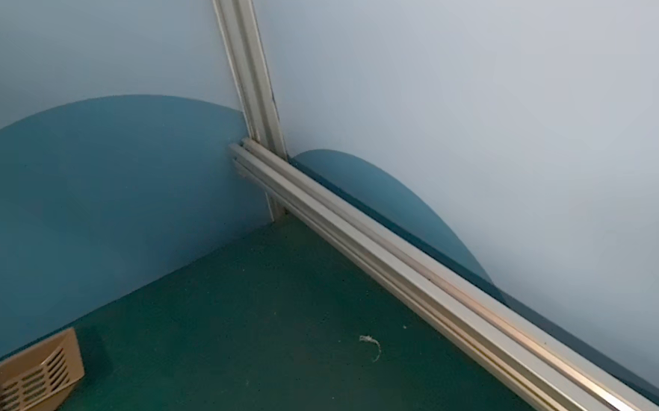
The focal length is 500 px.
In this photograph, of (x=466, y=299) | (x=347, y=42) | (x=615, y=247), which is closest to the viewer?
(x=615, y=247)

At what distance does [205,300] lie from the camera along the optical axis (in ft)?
1.88

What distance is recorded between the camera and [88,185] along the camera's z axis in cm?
58.1

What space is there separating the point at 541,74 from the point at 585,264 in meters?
0.11

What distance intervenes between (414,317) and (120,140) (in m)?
0.38

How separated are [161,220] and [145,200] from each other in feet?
0.10

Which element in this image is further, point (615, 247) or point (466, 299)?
point (466, 299)

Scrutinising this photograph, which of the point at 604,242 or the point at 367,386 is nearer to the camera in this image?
the point at 604,242

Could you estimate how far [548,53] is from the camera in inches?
11.68

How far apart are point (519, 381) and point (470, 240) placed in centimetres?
12.1

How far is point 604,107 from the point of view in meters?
0.28

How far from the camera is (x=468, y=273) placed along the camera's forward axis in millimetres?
418

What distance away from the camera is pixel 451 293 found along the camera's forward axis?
37.4 cm

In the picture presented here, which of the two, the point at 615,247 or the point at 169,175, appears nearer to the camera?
the point at 615,247

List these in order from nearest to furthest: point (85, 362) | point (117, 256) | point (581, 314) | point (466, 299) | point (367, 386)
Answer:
1. point (581, 314)
2. point (466, 299)
3. point (367, 386)
4. point (85, 362)
5. point (117, 256)

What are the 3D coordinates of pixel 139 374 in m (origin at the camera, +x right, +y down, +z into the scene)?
(-0.189, 0.158, 0.486)

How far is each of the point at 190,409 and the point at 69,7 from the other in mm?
392

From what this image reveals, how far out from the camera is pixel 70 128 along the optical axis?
21.94 inches

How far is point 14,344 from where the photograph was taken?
577mm

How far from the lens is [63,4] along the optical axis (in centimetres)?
52.6

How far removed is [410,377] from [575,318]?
14.5 centimetres

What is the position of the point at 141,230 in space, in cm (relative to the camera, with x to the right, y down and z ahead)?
(-23.2, 3.2, 62.2)

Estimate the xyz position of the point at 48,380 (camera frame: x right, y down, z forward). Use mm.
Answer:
(-279, 163, 484)
